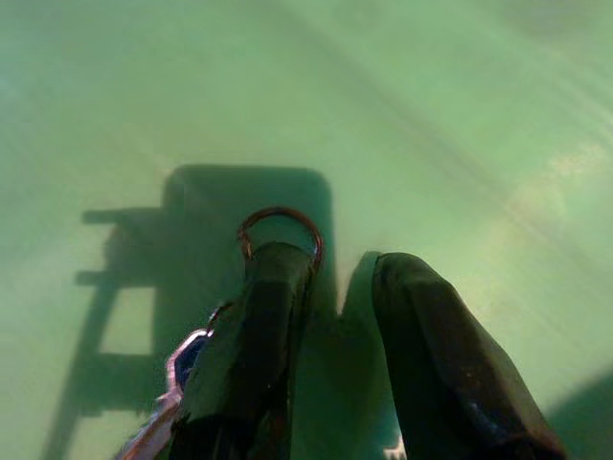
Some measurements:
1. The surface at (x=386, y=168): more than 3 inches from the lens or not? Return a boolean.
True
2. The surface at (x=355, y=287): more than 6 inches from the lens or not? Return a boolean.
False
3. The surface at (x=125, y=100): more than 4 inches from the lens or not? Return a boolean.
True
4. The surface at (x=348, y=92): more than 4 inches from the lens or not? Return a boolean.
True
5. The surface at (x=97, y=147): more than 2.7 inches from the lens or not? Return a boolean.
True
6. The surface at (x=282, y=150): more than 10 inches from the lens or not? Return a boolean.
False
